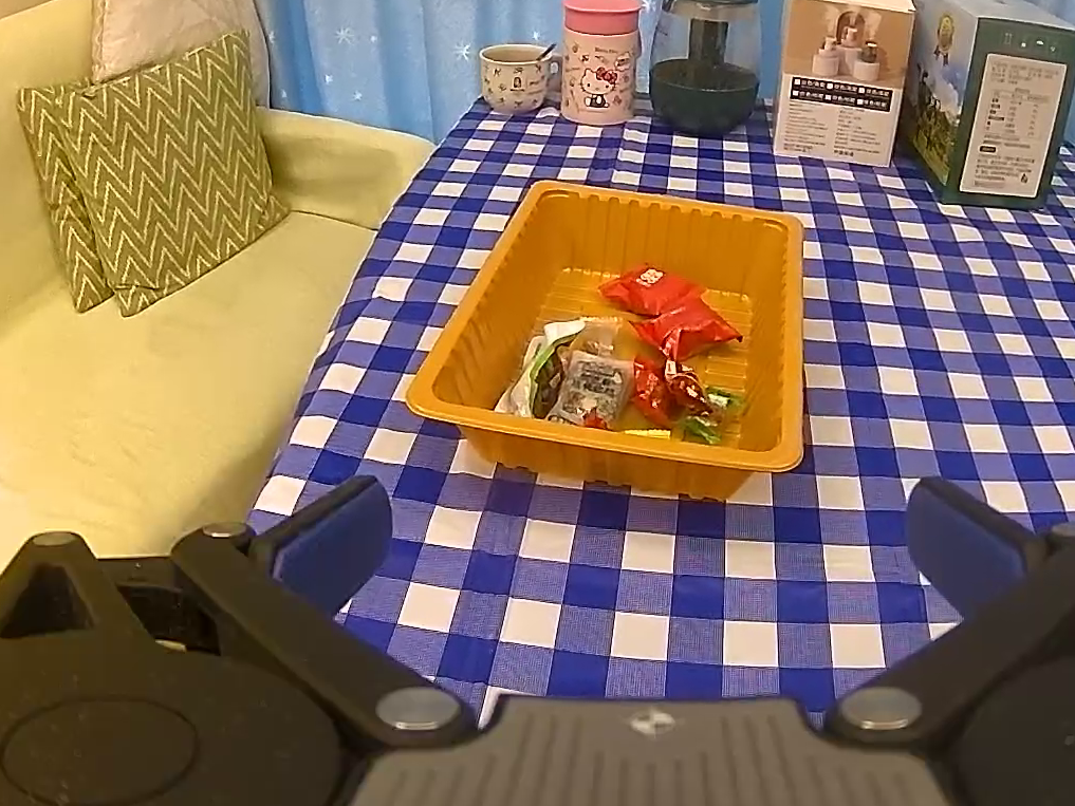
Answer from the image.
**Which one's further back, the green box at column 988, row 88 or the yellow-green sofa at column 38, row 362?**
The yellow-green sofa is further.

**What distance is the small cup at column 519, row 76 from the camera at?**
Depth: 89.0 cm.

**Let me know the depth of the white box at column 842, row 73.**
It's about 80.7 cm away.

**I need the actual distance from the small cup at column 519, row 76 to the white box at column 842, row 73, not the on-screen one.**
That's roughly 36.9 cm.

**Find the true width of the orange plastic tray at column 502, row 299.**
Looks like 21.7 cm.

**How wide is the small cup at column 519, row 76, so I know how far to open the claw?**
It measures about 8.1 cm.

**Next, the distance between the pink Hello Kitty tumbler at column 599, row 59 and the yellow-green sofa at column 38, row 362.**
It comes to 96.5 cm.

